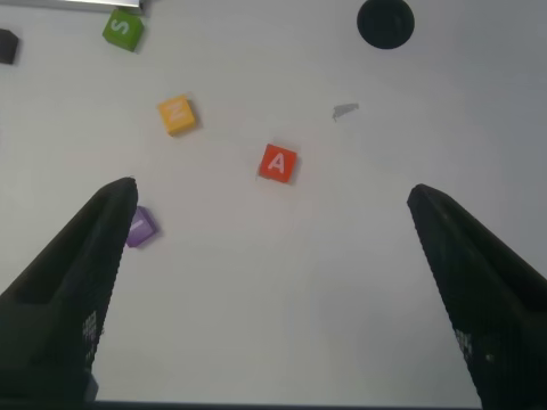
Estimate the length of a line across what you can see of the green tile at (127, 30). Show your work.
Actual size ≈ 3.3 cm
Edge pixels: (107, 22), (139, 36)
Apparent size = √((139 - 107)² + (36 - 22)²) = 35 px
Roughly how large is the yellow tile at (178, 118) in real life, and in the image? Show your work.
Actual size ≈ 3.2 cm
Edge pixels: (171, 99), (183, 130)
Apparent size = √((183 - 171)² + (130 - 99)²) = 33 px
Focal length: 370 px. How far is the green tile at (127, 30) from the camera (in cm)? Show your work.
Depth = focal length · actual size / apparent size = 370 · 3.3 / 35 = 34.9 cm
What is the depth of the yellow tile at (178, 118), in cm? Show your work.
Depth = focal length · actual size / apparent size = 370 · 3.2 / 33 = 35.9 cm
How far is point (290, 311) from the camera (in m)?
0.35
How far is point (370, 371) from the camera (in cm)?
35.0
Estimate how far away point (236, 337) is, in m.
0.35
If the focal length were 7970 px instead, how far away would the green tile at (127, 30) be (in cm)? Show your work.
Depth = focal length · actual size / apparent size = 7970 · 3.3 / 35 = 751.5 cm
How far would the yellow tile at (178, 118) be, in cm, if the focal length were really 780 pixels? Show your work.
Depth = focal length · actual size / apparent size = 780 · 3.2 / 33 = 75.6 cm
